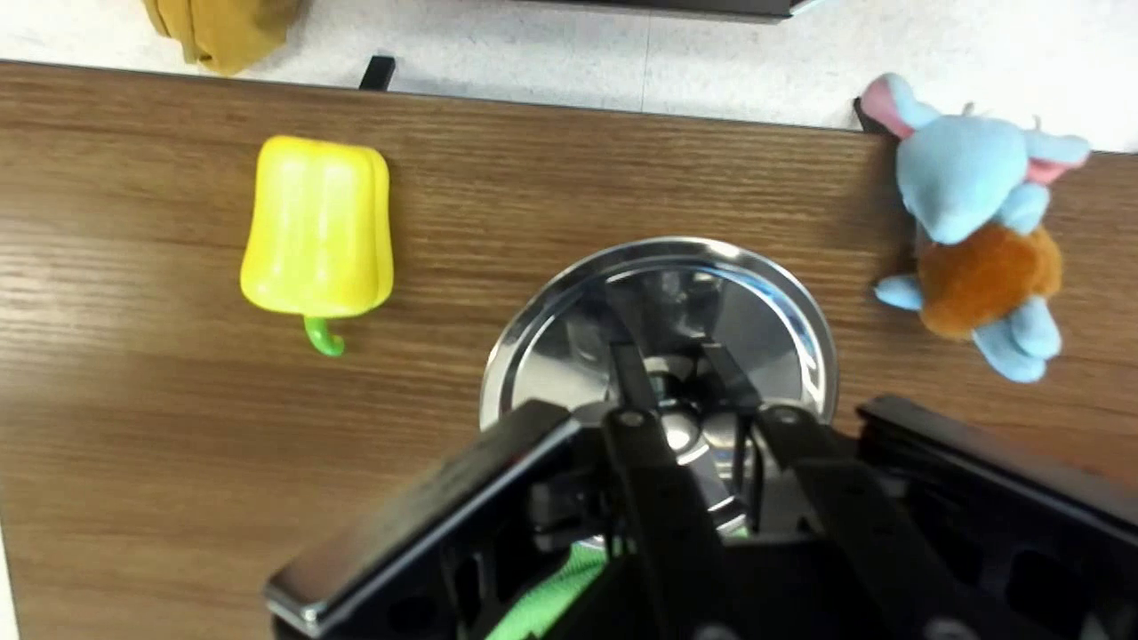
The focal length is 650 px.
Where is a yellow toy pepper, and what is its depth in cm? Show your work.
Location: (317, 269)
Endpoints: (307, 335), (337, 144)
Size in pixels = √((337 − 307)² + (335 − 144)²) = 193 px
Physical size ≈ 7.1 cm
Distance = focal length × physical size ÷ size in pixels = 650 × 7.1 ÷ 193 = 23.9 cm
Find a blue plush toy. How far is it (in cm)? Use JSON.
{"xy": [978, 165], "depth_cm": 20.7}
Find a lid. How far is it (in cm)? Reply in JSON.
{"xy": [693, 292], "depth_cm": 18.9}
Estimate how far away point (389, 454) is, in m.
0.286
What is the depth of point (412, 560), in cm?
9.1
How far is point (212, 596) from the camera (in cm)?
30.8
